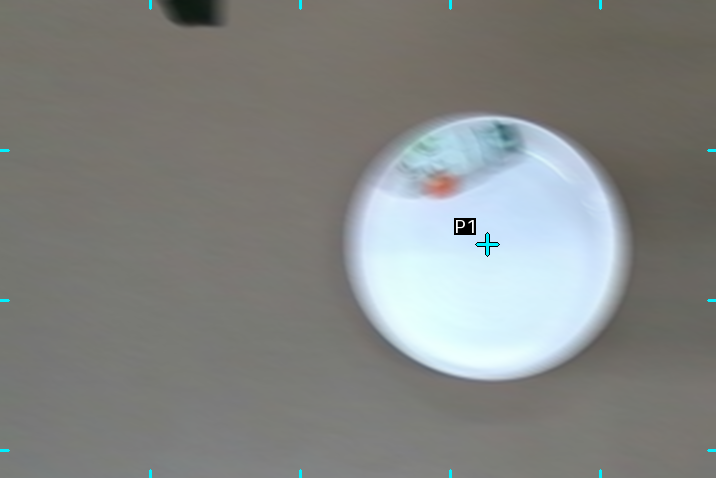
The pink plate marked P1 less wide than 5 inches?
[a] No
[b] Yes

[a]

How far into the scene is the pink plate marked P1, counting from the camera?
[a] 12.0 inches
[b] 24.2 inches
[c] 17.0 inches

[b]

